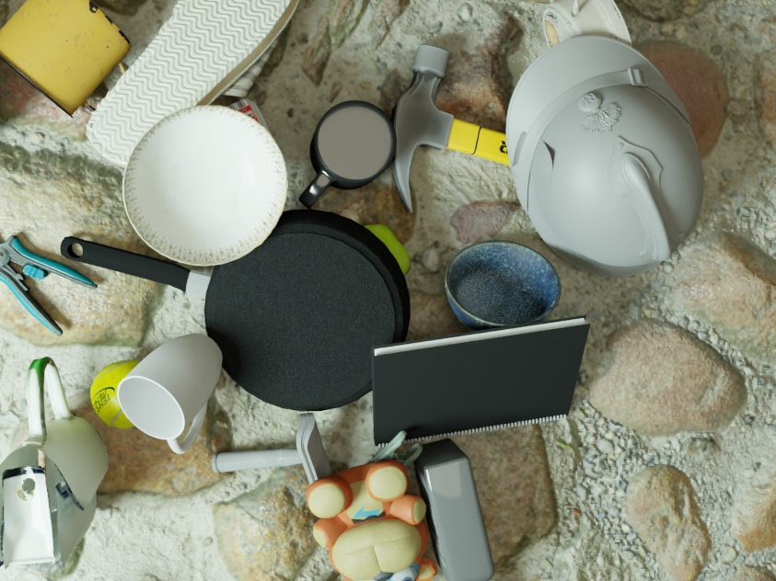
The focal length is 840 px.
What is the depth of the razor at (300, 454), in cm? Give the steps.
Edges: (213, 469), (316, 425)
True size parallel to the image plane ≈ 11.2 cm
Apparent size = √((316 − 213)² + (469 − 425)²) = 112 px
Distance = focal length × true size ÷ apparent size = 840 × 11.2 ÷ 112 = 84.0 cm
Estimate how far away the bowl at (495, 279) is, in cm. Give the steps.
Edges: (444, 285), (560, 285)
True size parallel to the image plane ≈ 11.7 cm
Apparent size = 560 − 444 = 116 px
Distance = focal length × true size ÷ apparent size = 840 × 11.7 ÷ 116 = 84.7 cm
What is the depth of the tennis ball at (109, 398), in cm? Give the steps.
Edges: (121, 360), (116, 428)
True size parallel to the image plane ≈ 6.6 cm
Apparent size = √((121 − 116)² + (428 − 360)²) = 68 px
Distance = focal length × true size ÷ apparent size = 840 × 6.6 ÷ 68 = 81.5 cm
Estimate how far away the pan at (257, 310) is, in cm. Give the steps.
Edges: (85, 264), (377, 231)
True size parallel to the image plane ≈ 28.7 cm
Apparent size = √((377 − 85)² + (264 − 231)²) = 294 px
Distance = focal length × true size ÷ apparent size = 840 × 28.7 ÷ 294 = 82.0 cm
